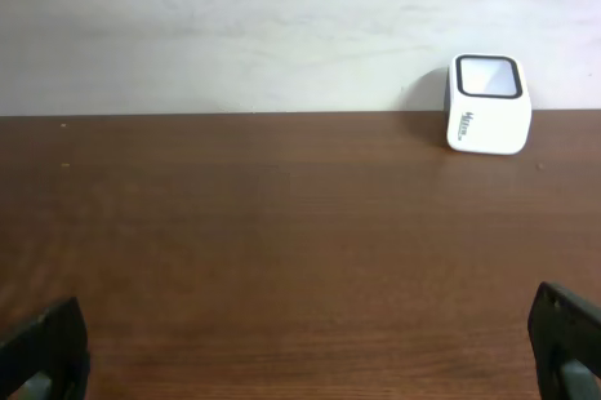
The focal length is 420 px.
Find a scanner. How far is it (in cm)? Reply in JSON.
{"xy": [488, 106], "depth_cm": 48.6}
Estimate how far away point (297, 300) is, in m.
0.320
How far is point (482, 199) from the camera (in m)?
0.428
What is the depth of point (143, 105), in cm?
63.6
